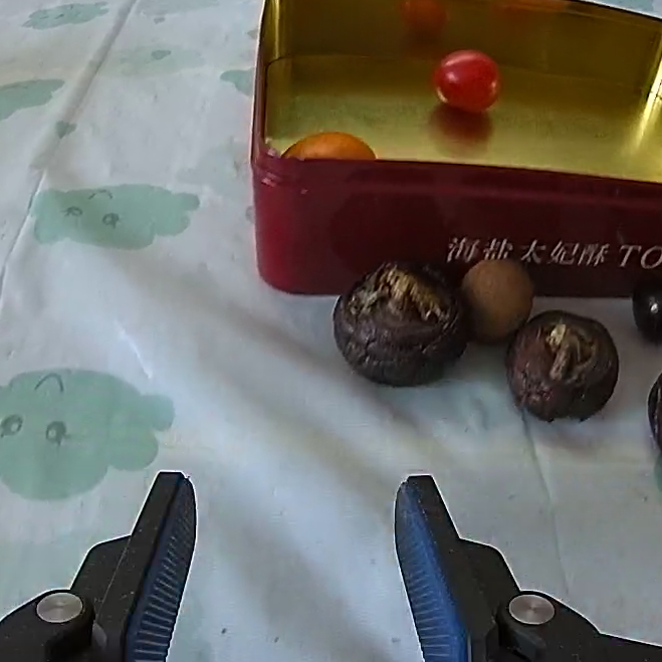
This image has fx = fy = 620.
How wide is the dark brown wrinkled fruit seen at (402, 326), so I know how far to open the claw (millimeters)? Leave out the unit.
37
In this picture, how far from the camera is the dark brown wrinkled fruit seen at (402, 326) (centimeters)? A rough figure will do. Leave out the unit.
17
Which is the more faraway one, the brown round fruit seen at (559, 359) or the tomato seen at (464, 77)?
tomato
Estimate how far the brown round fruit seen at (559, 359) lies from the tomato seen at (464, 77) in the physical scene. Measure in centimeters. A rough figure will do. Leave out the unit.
17
